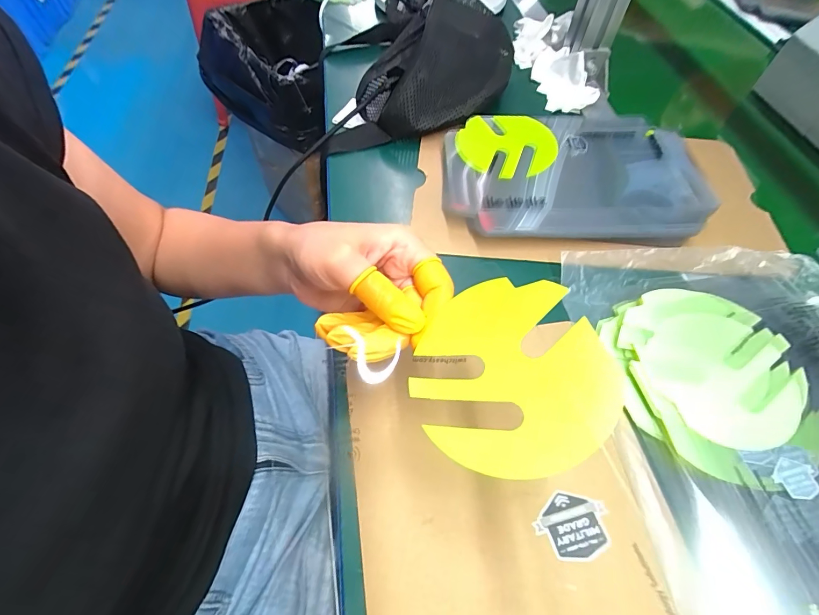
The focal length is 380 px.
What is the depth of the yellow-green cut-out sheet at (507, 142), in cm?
37.8
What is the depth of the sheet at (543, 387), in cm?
18.1
